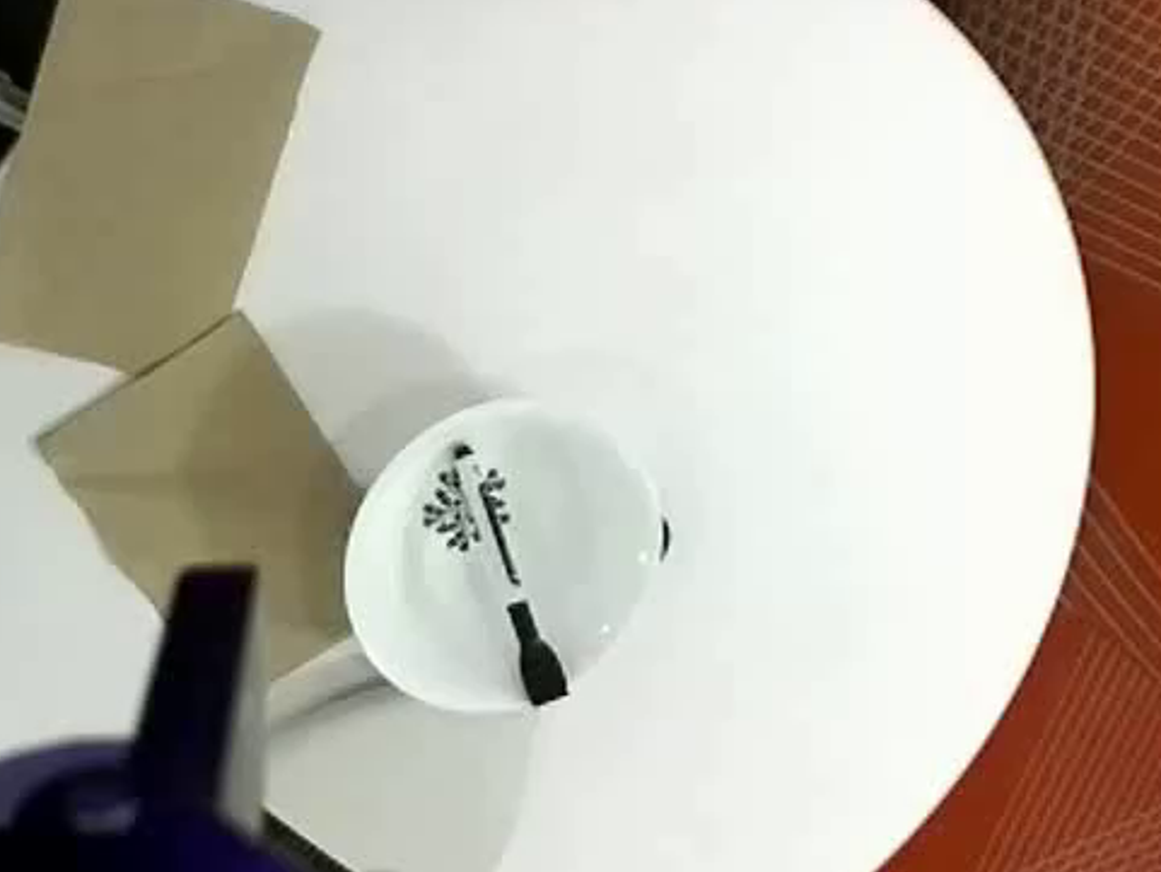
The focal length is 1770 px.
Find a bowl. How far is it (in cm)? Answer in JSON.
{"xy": [411, 605], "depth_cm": 78.6}
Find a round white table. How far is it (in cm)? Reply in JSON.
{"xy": [771, 165], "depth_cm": 82.1}
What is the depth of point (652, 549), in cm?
79.2
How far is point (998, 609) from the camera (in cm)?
96.1
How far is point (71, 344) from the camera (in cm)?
73.3
